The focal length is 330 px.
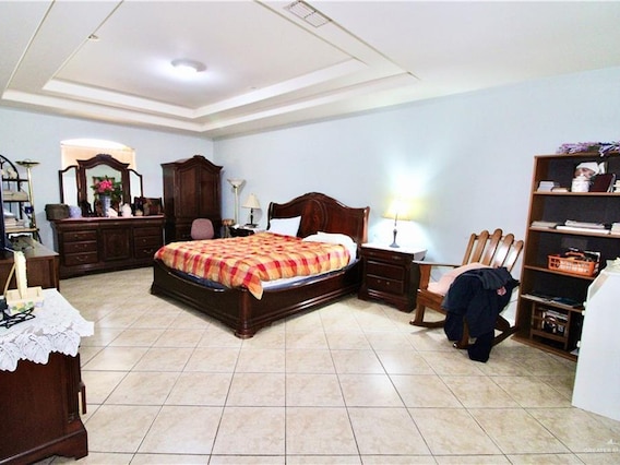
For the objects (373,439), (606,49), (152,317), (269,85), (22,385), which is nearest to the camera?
(22,385)

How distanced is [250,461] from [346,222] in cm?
352

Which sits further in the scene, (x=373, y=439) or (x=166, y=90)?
(x=166, y=90)

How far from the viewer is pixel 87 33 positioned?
255 centimetres

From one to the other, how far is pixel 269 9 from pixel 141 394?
9.45 feet

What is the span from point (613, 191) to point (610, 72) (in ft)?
3.65

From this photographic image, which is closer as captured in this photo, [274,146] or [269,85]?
[269,85]

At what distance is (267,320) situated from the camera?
341 cm

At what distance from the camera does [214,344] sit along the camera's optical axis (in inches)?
120

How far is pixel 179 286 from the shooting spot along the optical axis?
12.9 feet

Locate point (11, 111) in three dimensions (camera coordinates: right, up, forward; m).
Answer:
(-4.28, 1.73, 4.61)

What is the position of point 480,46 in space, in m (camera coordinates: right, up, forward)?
(1.34, 1.47, 2.68)

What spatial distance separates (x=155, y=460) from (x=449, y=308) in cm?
241

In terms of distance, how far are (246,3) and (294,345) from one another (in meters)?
2.81

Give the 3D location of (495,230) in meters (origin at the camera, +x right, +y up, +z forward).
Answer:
(1.97, 0.02, 3.64)

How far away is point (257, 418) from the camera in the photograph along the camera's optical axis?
2.09 m

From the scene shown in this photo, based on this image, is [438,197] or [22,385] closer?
[22,385]

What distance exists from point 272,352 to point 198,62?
3.04 metres

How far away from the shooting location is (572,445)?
78.2 inches

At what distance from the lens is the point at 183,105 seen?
526 centimetres

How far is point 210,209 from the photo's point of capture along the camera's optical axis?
667cm

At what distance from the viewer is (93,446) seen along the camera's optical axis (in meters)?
1.81

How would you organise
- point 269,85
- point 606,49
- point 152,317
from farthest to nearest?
point 269,85 → point 152,317 → point 606,49
